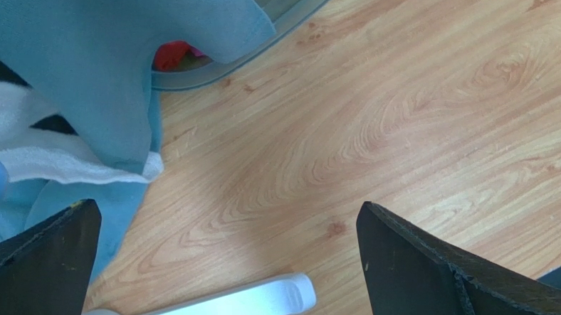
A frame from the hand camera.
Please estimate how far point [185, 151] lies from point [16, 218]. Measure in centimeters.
roughly 15.0 cm
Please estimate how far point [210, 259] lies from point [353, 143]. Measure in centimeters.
roughly 15.9 cm
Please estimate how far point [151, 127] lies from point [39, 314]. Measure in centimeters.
roughly 29.3 cm
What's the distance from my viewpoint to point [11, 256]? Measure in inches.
3.5 in.
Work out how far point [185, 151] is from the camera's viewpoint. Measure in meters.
Point [185, 151] sits about 0.399 m away.
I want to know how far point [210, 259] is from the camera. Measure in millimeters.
Around 394 mm.
